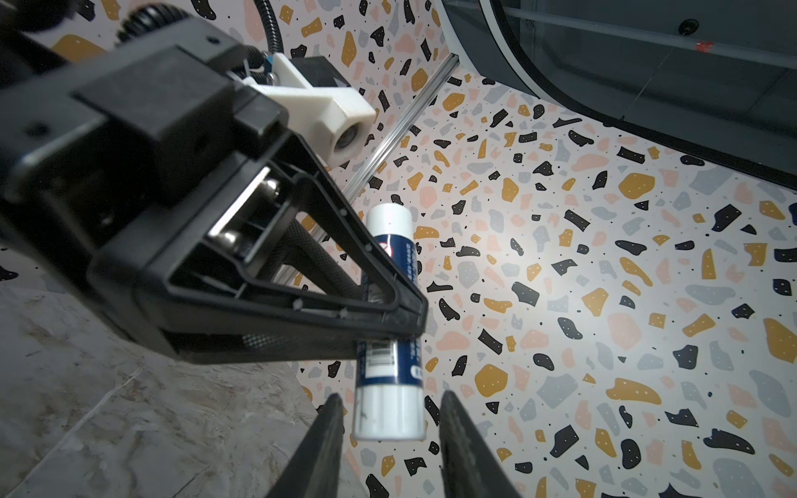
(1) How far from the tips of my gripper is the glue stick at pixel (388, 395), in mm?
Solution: 5 mm
